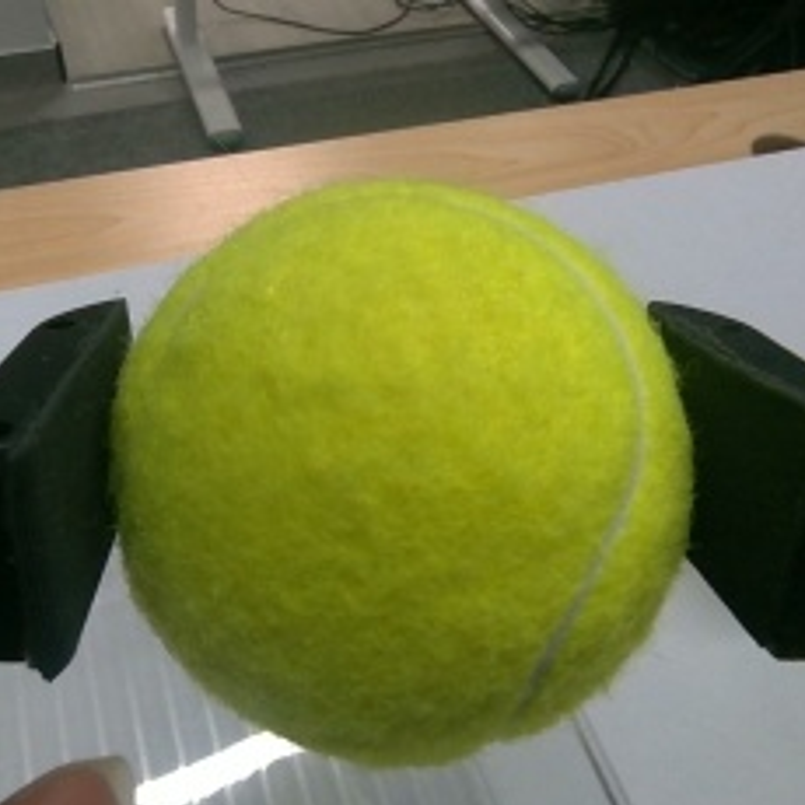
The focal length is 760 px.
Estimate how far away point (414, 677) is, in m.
0.080
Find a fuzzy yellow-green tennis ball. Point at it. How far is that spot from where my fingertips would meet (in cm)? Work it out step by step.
Where the fingertips would meet: pixel (369, 387), depth ≈ 10.8 cm
Fuzzy yellow-green tennis ball: pixel (404, 446), depth ≈ 7.7 cm
Ahead = object depth − fingertip depth = 7.7 − 10.8 = -3.1 cm
Right of the fingertips ≈ 0.2 cm
Down from the fingertips ≈ 0.7 cm
Straight-line distance = √(ahead² + right² + down²) = √((-3.1)² + 0.2² + 0.7²) = 3.2 cm
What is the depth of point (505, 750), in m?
0.224
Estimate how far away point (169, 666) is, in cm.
23.2
